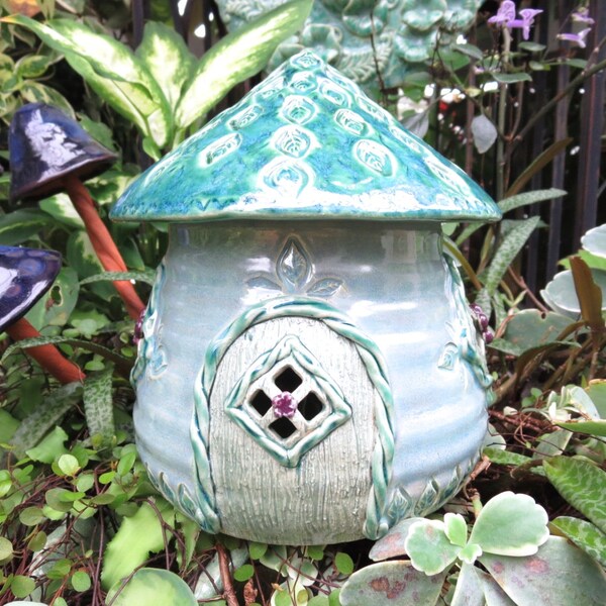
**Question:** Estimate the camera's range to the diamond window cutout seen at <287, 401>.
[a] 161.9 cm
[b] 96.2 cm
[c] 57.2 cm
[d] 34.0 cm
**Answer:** d

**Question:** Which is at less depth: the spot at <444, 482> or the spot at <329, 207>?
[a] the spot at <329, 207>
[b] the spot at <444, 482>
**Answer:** a

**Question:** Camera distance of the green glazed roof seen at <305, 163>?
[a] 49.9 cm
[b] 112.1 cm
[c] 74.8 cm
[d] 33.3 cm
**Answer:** d

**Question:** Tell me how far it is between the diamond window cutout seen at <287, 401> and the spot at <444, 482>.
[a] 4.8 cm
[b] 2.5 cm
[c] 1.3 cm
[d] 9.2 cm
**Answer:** d

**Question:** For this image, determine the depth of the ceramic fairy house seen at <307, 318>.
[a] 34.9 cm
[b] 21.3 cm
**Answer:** a

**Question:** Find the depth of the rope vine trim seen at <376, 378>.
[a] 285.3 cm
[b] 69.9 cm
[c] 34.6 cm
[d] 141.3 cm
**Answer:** c

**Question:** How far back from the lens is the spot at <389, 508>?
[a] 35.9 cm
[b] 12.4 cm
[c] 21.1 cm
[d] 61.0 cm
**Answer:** a

